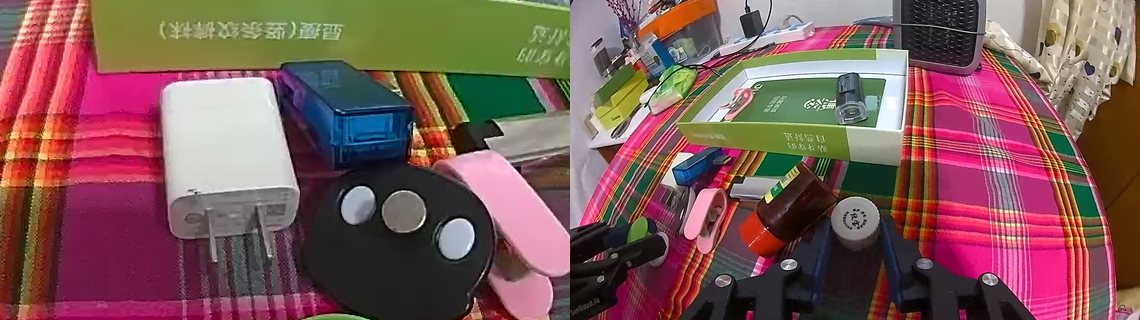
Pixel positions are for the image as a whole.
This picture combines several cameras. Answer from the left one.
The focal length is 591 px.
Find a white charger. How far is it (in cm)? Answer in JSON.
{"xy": [225, 153], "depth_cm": 14.3}
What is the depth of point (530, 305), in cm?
14.9
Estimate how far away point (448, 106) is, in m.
0.201
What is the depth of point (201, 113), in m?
0.150
